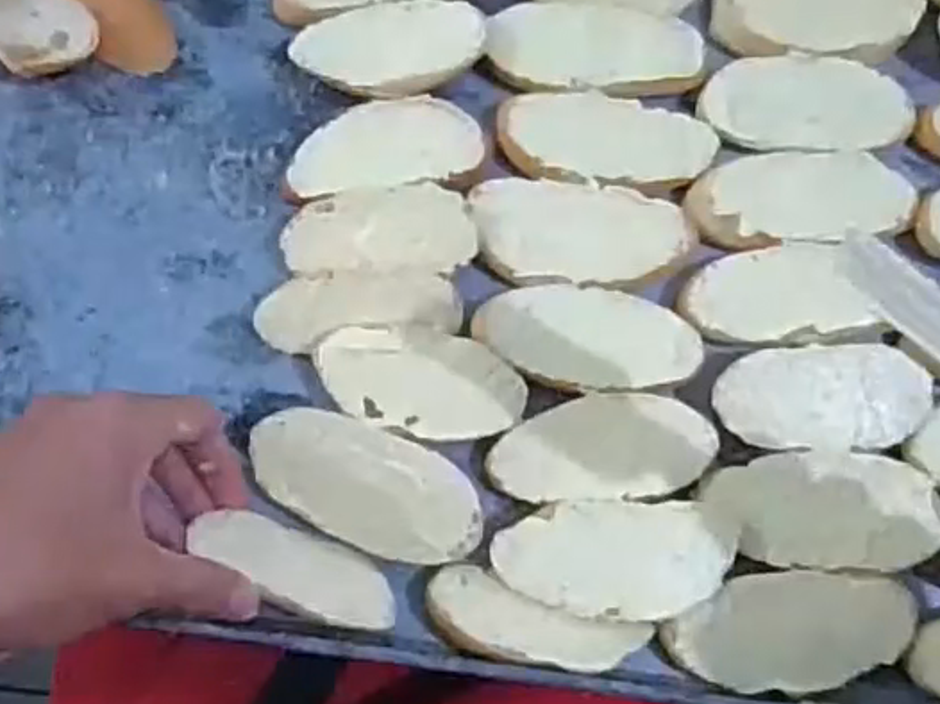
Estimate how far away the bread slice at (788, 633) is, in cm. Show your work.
Edges: (659, 633), (914, 633)
True span ~ 9.5 cm
Span in pixels = 914 - 659 = 255 px
Focal length ~ 1080 px
Depth = focal length * true span / span in pixels = 1080 * 9.5 / 255 = 40.2 cm
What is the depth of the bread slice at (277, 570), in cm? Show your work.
Edges: (187, 526), (395, 614)
True span ~ 8.4 cm
Span in pixels = sqrt((395 - 187)**2 + (614 - 526)**2) = 226 px
Depth = focal length * true span / span in pixels = 1080 * 8.4 / 226 = 40.1 cm
